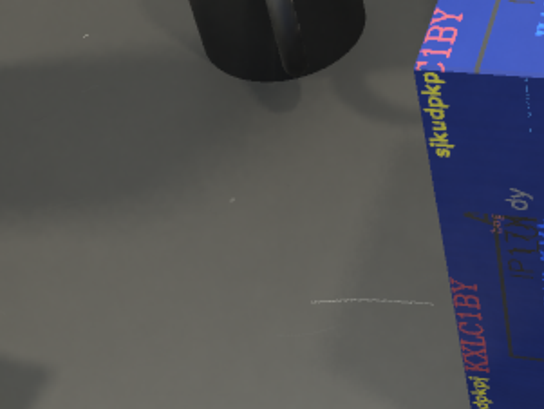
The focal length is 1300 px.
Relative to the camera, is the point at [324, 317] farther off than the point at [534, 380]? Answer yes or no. yes
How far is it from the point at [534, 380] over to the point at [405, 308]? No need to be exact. 10 cm
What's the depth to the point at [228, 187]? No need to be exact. 52 cm
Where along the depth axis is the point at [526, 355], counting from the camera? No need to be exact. 36 cm
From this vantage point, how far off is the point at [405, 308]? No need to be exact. 46 cm
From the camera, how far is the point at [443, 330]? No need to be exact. 45 cm
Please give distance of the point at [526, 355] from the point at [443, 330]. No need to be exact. 9 cm
